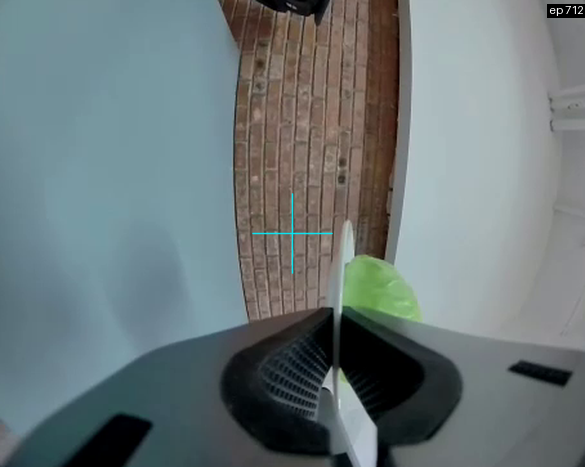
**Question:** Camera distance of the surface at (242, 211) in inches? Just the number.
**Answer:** 30.5

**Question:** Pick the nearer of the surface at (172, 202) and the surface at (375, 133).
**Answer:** surface at (172, 202)

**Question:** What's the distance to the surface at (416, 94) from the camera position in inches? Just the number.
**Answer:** 19.8

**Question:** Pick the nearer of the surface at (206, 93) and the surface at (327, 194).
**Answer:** surface at (206, 93)

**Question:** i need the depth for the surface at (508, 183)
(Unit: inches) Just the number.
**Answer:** 23.5

